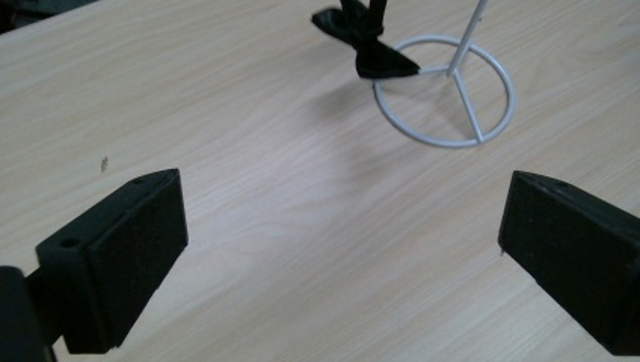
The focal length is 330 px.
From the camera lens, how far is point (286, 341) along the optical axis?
0.239 metres

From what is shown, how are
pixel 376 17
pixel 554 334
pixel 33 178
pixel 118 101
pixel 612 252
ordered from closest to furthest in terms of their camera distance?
pixel 612 252 < pixel 376 17 < pixel 554 334 < pixel 33 178 < pixel 118 101

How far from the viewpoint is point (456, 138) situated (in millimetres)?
308

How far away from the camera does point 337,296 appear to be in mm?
252

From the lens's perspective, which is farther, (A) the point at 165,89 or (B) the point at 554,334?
(A) the point at 165,89

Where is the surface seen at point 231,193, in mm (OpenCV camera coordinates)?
(-77, 11, 287)

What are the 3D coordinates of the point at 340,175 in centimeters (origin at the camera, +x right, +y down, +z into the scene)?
(1.8, -0.5, 29.3)

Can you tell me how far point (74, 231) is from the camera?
2.38 inches

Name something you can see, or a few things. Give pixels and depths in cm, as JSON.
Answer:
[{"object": "white rack", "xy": [444, 98], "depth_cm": 32.8}]

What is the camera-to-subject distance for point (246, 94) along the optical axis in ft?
1.085

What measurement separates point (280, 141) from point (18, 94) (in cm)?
27.6

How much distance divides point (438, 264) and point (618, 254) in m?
0.210

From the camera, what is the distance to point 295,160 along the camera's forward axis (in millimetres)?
300

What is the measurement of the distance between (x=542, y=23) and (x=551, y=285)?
41.0 centimetres

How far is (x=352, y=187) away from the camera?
0.947 feet

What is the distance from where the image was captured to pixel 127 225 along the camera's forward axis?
6.7 centimetres

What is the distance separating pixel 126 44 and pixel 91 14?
71 millimetres

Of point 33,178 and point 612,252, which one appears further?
point 33,178
